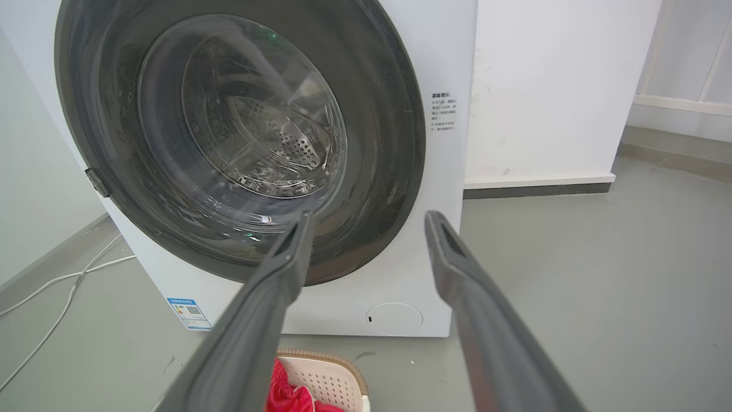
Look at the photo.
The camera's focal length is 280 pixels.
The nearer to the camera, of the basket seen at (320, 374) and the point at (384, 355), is the basket seen at (320, 374).
